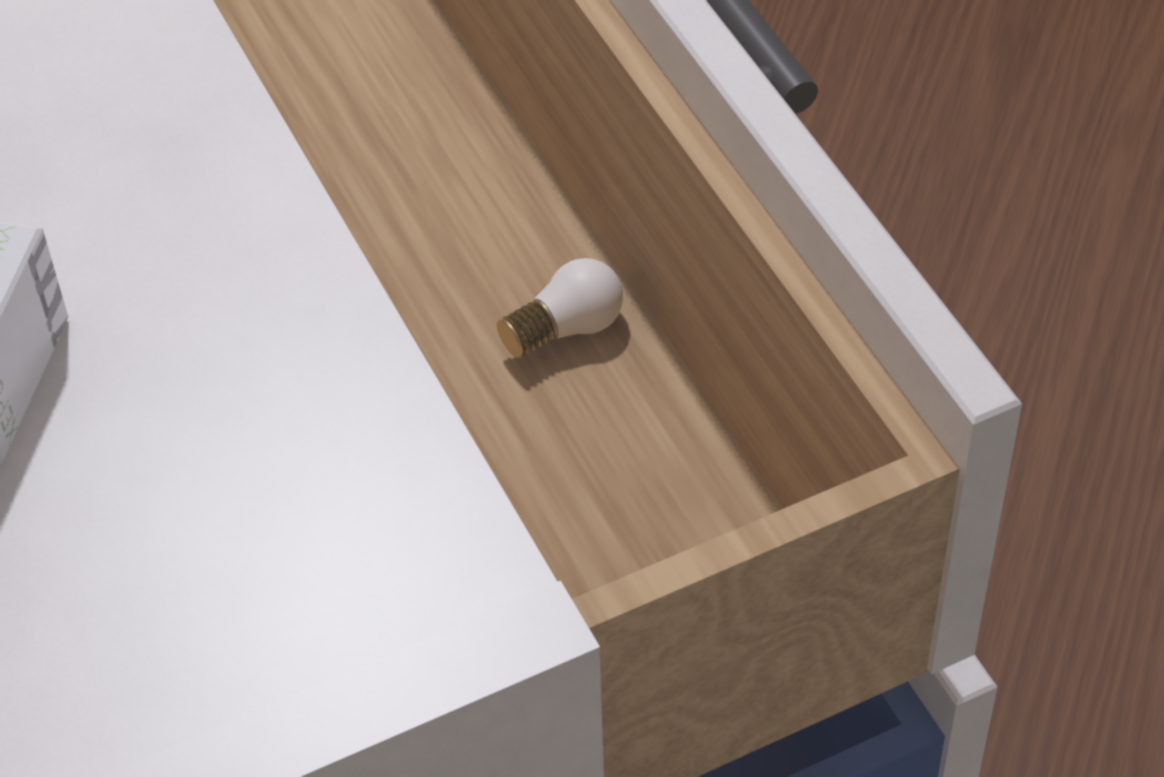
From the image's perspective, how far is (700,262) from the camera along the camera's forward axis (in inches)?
23.69

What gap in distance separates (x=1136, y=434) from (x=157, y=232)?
82.3cm

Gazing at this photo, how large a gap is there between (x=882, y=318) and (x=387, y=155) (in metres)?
0.21

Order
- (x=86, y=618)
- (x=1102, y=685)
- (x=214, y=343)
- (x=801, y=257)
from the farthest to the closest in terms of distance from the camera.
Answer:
1. (x=1102, y=685)
2. (x=801, y=257)
3. (x=214, y=343)
4. (x=86, y=618)

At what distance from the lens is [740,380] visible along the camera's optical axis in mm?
607

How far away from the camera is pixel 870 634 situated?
558mm

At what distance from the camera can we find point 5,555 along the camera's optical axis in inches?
18.40

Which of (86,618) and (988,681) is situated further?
(988,681)

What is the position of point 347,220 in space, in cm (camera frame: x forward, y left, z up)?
(67.8, 6.5, 4.7)

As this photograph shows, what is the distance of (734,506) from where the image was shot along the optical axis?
614 mm

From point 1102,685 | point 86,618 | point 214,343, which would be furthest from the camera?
point 1102,685

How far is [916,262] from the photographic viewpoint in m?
1.33

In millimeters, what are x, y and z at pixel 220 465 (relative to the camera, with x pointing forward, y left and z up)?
(480, 72, -15)

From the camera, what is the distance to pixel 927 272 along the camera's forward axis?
132.1 centimetres

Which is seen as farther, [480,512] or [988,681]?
[988,681]

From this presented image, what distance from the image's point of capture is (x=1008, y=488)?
122.9 centimetres

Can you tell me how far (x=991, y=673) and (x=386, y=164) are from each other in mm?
569

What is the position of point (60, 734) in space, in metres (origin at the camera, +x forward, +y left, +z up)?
(0.442, 0.095, -0.063)

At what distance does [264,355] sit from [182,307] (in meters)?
0.02

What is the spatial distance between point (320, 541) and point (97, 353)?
69 mm

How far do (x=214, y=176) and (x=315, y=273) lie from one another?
37 mm

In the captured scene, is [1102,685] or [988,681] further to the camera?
[1102,685]

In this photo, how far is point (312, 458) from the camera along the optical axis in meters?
0.48
